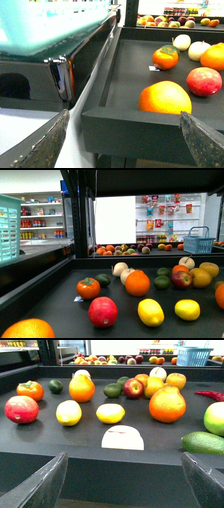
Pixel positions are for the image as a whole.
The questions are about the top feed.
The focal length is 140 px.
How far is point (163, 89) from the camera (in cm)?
22.9
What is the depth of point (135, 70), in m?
0.478
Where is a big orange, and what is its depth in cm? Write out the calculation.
Pixel: (165, 98)
Edges: (140, 94), (190, 99)
Size in pixels = sqrt((190 - 140)^2 + (99 - 94)^2) = 50 px
Real size: about 8.2 cm
Depth = focal length * real size / size in pixels = 140 * 8.2 / 50 = 23.0 cm
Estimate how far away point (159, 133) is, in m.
0.179
